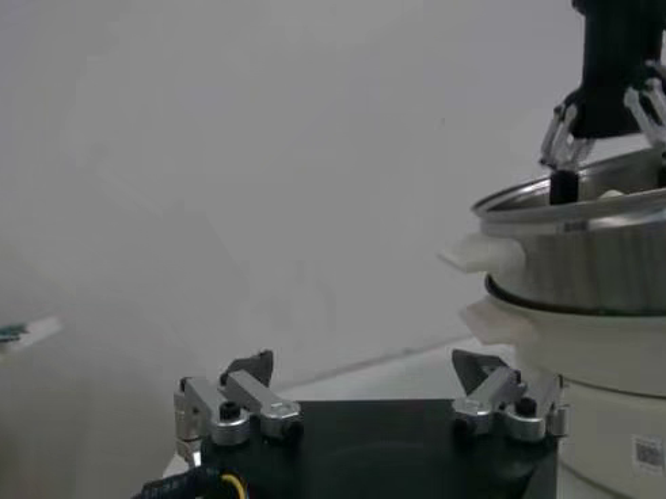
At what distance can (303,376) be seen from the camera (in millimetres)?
688

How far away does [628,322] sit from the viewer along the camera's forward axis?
0.260 meters

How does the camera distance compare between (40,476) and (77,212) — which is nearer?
(77,212)

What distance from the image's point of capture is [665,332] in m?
0.253

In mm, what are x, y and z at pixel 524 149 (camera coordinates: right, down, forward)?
(277, -144, 638)

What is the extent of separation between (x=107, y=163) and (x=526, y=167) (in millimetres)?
604

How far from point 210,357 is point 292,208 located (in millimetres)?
260

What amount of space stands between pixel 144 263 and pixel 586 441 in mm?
589

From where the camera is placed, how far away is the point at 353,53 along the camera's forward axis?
0.621 m

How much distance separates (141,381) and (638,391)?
64.8 centimetres

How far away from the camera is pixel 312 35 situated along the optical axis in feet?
2.027

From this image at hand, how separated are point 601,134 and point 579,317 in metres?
0.147

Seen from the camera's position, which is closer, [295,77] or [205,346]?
[295,77]

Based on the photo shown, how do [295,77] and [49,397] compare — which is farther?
[49,397]

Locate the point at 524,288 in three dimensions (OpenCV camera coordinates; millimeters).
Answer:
(141, 28, 325)

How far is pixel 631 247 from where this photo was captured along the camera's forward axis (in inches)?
9.91

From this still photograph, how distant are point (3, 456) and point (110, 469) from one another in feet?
0.546

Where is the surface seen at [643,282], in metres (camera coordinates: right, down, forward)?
(0.180, 0.019, 0.253)

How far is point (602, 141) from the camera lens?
0.638 meters

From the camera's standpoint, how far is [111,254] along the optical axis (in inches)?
25.92

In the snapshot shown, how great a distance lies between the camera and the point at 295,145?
638mm
